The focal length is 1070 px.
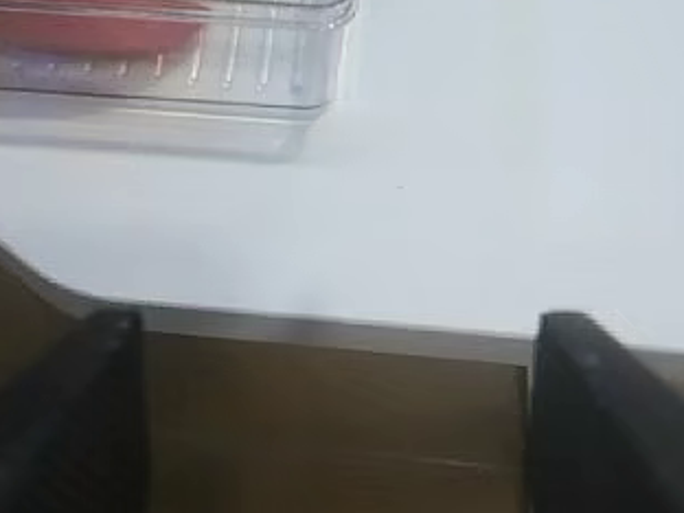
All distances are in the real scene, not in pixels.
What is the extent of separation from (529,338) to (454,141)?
6.9 cm

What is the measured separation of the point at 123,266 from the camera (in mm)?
304

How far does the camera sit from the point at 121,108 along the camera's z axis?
0.331 meters

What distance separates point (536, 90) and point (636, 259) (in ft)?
0.216

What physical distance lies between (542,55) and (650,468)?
27.8 cm

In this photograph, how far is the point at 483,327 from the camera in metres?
0.298

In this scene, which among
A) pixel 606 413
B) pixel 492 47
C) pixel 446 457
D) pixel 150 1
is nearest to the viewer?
pixel 606 413

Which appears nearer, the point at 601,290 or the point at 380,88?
the point at 601,290

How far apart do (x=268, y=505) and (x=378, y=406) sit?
5.80 inches

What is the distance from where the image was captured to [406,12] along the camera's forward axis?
1.168ft

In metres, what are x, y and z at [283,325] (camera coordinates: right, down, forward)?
(-0.016, 0.019, 0.303)

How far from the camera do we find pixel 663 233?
0.315 m

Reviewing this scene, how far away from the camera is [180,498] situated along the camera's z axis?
106.4 cm

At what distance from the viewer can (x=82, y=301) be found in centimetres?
30.4

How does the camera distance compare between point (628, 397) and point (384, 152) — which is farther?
point (384, 152)

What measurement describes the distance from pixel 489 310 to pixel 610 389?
203 millimetres

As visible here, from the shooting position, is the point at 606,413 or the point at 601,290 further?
the point at 601,290

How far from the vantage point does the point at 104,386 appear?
10.3cm

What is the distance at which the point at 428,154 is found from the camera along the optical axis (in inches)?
12.86

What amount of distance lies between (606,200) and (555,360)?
0.722 ft

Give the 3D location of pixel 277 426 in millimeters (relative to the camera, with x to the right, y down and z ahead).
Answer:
(-65, 171, 1099)

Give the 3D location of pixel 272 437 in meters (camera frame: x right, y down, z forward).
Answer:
(-0.069, 0.181, 1.094)

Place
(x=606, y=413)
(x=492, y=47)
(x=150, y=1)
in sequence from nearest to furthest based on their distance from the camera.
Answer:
(x=606, y=413) < (x=150, y=1) < (x=492, y=47)
